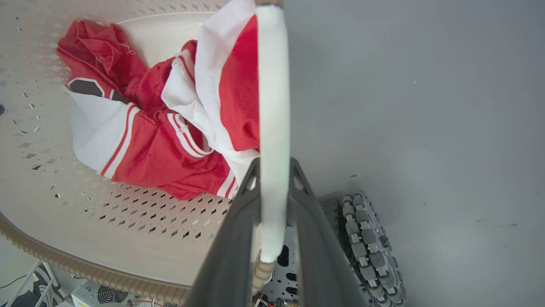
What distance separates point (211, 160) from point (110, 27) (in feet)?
0.68

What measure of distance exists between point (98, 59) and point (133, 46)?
4.4 centimetres

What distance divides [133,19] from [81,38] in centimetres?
6.4

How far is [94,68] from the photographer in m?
0.25

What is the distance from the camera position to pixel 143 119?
22.9 centimetres

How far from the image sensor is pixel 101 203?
23.4 centimetres

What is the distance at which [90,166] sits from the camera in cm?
24.6

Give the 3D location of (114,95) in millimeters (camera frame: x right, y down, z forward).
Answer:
(-182, -65, 241)

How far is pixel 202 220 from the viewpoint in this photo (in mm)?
230

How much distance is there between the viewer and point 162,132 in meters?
0.23

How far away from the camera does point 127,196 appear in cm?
24.8

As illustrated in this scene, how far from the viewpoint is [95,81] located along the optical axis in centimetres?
24.2

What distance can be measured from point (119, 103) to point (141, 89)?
0.03 m

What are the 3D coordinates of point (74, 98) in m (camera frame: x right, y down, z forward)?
(-0.237, -0.064, 0.244)

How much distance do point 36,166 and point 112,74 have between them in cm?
13.2

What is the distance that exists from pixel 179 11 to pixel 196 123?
0.497 feet

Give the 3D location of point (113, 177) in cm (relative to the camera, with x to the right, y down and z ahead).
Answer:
(-18.6, 3.0, 24.4)

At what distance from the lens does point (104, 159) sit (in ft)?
0.79
